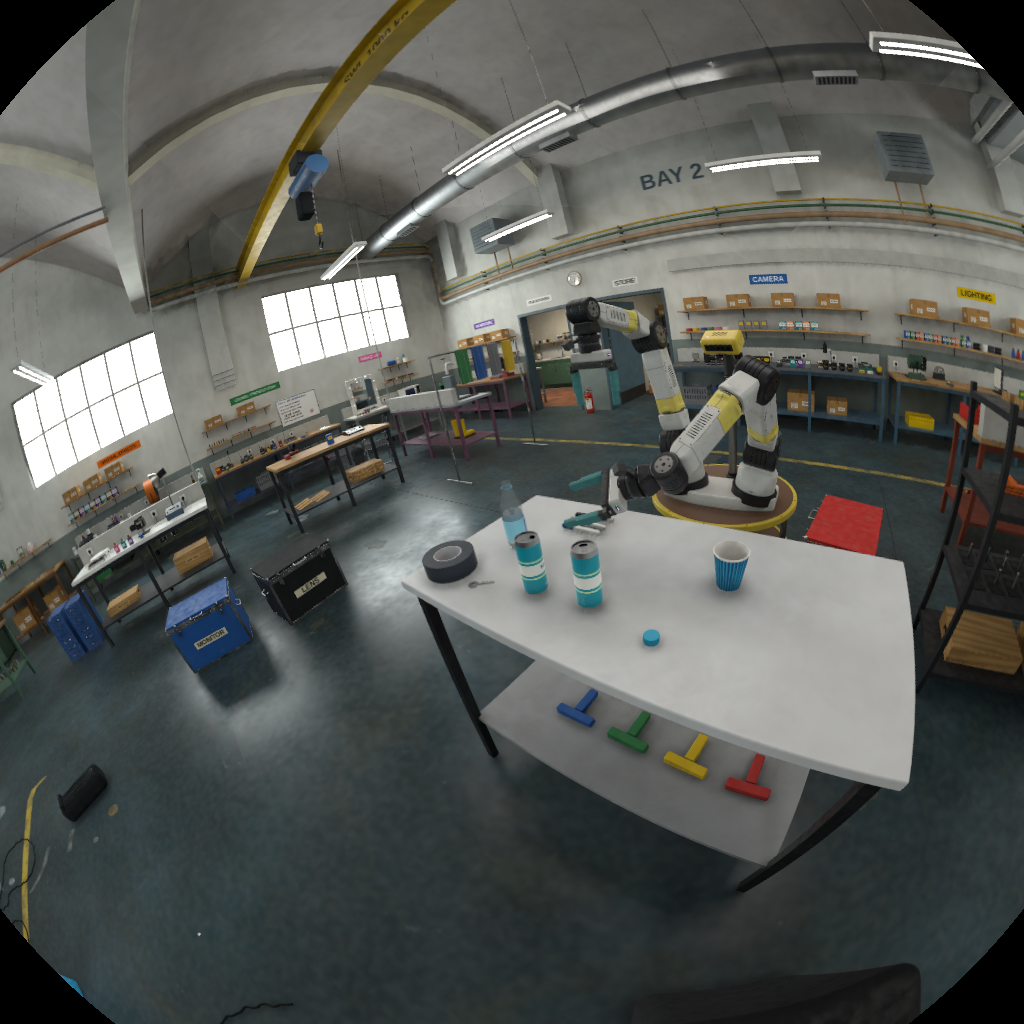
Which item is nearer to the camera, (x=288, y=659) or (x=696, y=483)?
(x=696, y=483)

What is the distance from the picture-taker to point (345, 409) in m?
7.701

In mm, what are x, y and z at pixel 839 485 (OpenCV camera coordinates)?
(3121, -253, 2799)

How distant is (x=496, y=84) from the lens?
331.4 centimetres

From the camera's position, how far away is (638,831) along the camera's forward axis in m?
1.017

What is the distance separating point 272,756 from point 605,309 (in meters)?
2.474

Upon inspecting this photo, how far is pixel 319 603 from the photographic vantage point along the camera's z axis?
111.56 inches

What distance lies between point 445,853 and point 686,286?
22.864 ft

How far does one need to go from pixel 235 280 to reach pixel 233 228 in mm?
1237

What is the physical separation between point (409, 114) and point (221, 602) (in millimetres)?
7445

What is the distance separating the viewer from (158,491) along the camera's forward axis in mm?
5074

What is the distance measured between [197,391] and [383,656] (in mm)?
6799

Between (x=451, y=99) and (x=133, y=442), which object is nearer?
(x=451, y=99)

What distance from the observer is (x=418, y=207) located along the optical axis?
17.133 feet

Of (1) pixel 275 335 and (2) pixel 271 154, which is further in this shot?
(1) pixel 275 335

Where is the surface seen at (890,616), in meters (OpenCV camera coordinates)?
(0.778, 0.215, 0.512)

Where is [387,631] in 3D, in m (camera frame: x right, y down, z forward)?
(-0.823, 0.790, 2.412)

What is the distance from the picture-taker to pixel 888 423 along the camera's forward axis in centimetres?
364.3

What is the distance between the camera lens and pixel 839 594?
2.048ft

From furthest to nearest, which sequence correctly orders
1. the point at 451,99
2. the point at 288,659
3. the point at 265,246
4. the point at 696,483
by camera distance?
the point at 265,246 → the point at 451,99 → the point at 288,659 → the point at 696,483

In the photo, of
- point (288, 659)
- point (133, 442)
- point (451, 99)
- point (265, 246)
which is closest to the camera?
point (288, 659)

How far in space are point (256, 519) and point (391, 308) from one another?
5.829 metres

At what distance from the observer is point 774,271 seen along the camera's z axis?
3.986 meters
